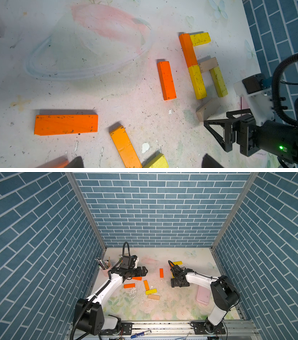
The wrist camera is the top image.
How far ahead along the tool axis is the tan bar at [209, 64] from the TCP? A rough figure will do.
Approximately 29 centimeters

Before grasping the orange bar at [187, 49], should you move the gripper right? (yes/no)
Yes

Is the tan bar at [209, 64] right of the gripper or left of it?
Right

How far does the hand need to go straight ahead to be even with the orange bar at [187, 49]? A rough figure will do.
Approximately 28 centimeters

